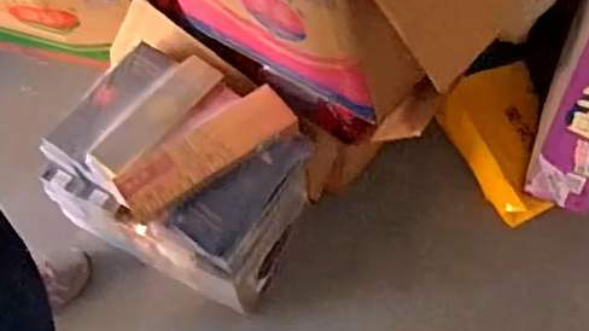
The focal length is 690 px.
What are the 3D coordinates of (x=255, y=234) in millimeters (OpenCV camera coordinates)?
(-69, 123, 1222)

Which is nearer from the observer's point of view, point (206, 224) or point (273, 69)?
point (206, 224)

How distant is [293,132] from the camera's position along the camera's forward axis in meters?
1.217

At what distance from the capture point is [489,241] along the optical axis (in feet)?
4.650

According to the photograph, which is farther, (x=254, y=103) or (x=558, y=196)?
(x=558, y=196)

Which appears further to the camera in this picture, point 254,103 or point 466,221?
point 466,221

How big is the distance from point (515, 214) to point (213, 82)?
0.695m

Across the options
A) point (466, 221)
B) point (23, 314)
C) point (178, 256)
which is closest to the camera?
point (23, 314)

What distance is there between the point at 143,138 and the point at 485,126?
728mm

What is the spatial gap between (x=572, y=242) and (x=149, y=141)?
889 millimetres

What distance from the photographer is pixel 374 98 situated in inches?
41.00

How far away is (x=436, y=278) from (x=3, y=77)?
3.511 feet

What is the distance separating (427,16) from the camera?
2.987 ft

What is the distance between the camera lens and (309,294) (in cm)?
130.5

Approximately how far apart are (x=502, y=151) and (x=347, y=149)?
39.1 cm

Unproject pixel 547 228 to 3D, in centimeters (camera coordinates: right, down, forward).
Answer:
(53.2, 13.3, 144.2)

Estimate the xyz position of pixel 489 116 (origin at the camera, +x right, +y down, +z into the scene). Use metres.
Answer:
(0.419, -0.105, 1.474)

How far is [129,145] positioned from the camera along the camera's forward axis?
1.178 m

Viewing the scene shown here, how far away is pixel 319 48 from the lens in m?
1.041

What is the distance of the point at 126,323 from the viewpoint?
1.255 m

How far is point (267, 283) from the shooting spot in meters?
1.304

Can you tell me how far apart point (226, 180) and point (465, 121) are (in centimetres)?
57.7

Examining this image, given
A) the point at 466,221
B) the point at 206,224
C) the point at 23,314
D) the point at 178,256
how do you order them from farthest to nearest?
the point at 466,221
the point at 178,256
the point at 206,224
the point at 23,314
